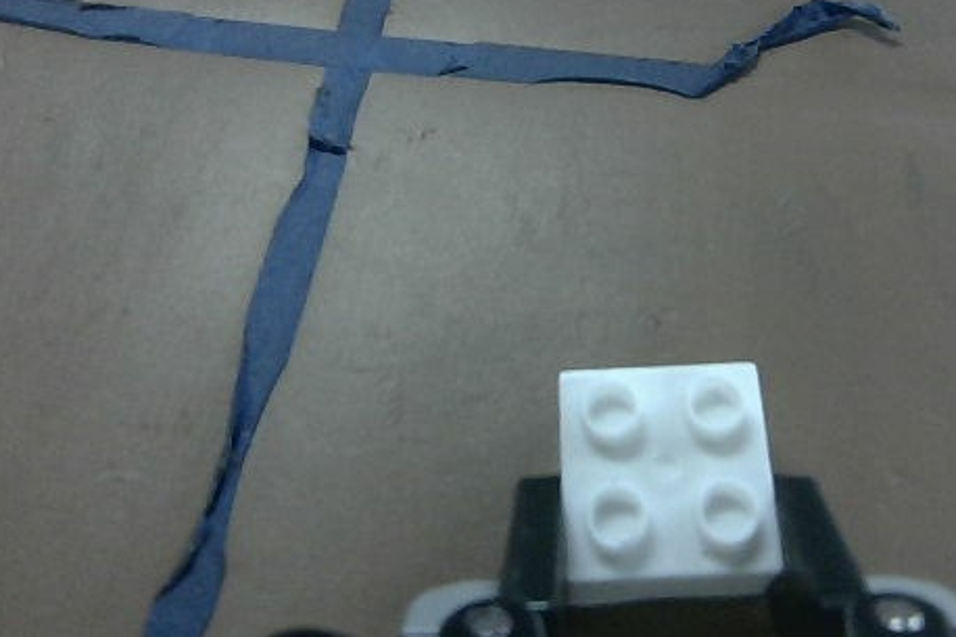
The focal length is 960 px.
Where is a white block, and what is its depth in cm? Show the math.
Pixel: (666, 466)
Edge pixels: (663, 367), (675, 597)
Span in the image = √((675 - 663)² + (597 - 367)²) = 230 px
Physical span ≈ 3.3 cm
Depth = focal length × physical span / span in the image = 960 × 3.3 / 230 = 13.8 cm
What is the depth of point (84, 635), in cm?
14.8
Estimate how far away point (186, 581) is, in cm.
15.2
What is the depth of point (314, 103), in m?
0.203
